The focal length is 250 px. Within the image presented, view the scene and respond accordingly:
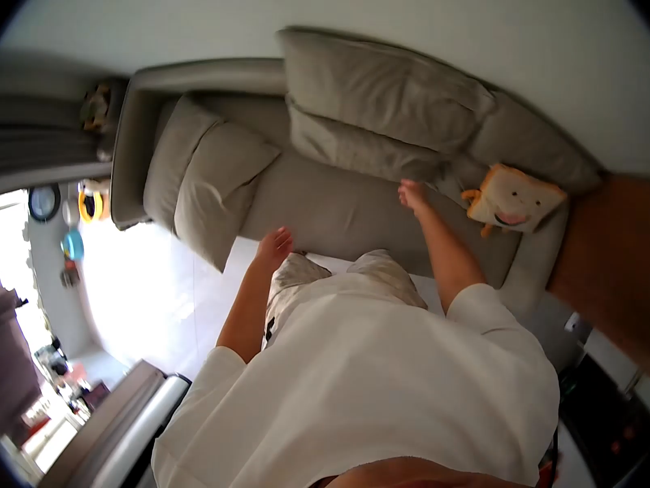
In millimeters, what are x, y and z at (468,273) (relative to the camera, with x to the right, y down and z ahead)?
(275, 58, 423)

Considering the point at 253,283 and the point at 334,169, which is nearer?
the point at 253,283

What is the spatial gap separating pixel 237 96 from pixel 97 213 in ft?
5.872

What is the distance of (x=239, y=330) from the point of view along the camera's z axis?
0.484 m

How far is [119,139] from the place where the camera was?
0.789 m

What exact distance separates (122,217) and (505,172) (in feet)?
5.340

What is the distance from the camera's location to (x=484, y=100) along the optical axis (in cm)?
49.6

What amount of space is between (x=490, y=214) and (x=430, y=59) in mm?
646

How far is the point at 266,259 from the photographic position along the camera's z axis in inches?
22.13

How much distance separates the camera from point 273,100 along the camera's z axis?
825mm

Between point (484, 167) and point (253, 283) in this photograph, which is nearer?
point (253, 283)

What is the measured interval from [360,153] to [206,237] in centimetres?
69.9

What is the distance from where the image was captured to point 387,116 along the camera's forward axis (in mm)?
617

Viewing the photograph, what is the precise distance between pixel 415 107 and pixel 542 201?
613mm

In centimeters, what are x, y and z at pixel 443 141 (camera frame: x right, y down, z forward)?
(36.9, -31.6, 66.8)

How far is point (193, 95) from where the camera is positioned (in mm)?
837

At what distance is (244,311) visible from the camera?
0.497 metres

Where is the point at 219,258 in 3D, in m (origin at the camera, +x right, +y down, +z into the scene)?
(-0.463, 0.063, 1.028)

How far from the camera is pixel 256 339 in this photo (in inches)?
19.43

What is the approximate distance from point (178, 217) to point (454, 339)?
1107 millimetres
